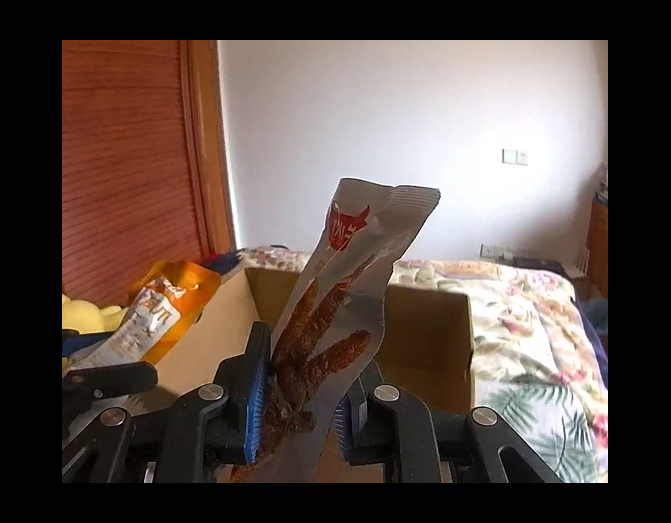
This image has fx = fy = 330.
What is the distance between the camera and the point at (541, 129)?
The point at (541, 129) sits about 1519 mm away.
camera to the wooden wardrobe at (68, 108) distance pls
Approximately 598 mm.
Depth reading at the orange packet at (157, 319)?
170 mm from the camera.
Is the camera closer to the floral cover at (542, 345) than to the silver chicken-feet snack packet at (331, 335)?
nope
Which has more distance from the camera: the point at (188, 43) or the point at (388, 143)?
The point at (388, 143), it's more distant.
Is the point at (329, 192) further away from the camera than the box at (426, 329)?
yep
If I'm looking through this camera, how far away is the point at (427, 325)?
387 mm.
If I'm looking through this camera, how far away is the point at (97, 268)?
That's 793 mm.
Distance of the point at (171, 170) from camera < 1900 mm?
yep
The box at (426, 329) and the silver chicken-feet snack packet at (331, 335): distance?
329 mm
